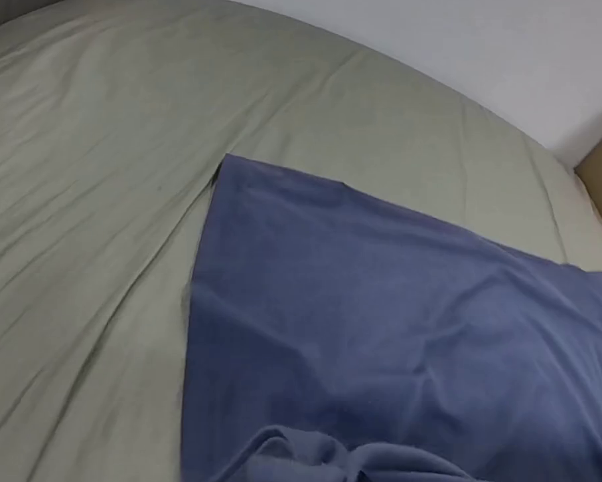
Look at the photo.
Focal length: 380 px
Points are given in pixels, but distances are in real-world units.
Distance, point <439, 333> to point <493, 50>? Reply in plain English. It's about 89.0 centimeters.
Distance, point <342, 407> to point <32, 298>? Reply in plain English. It's about 22.5 centimeters.
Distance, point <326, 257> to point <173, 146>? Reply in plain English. It's about 19.0 centimeters.
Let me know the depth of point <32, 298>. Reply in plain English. 21.3 centimeters or so.
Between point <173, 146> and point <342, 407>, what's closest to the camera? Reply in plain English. Closer: point <342, 407>
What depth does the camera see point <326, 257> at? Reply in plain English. Close to 32.1 centimeters.
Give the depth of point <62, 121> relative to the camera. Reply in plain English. Approximately 34.3 centimeters.
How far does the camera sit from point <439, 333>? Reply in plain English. It's about 30.5 centimeters away.
